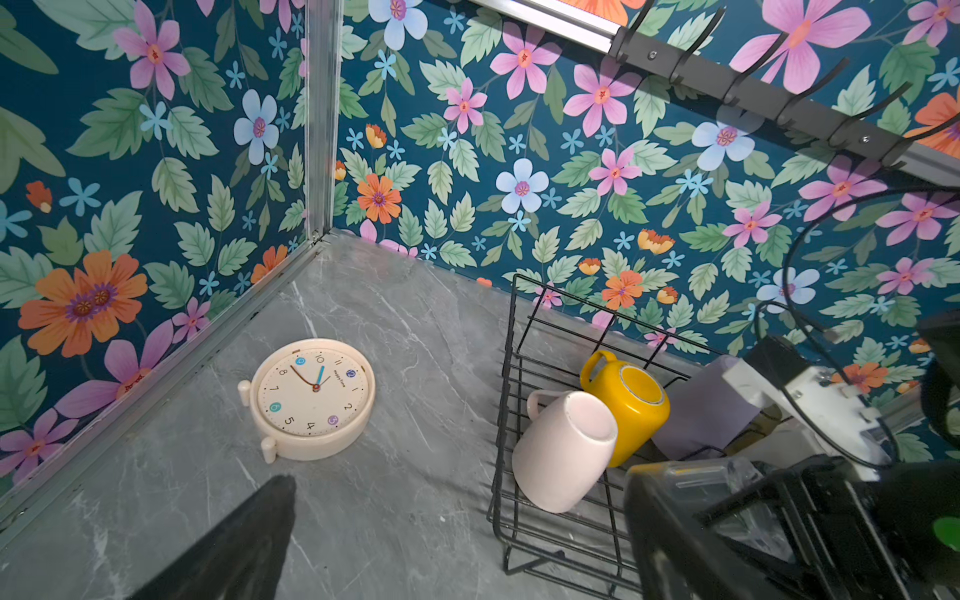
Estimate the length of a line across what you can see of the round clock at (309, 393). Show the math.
Real size ≈ 13.1 cm
Edges: (290, 344), (334, 453)
Size in pixels = √((334 - 290)² + (453 - 344)²) = 118 px
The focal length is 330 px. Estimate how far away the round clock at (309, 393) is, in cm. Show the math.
Depth = focal length × real size / size in pixels = 330 × 13.1 / 118 = 36.6 cm
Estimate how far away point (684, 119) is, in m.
0.490
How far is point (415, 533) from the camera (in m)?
0.319
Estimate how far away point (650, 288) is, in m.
0.640
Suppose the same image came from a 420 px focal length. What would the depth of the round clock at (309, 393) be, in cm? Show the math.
Depth = focal length × real size / size in pixels = 420 × 13.1 / 118 = 46.6 cm
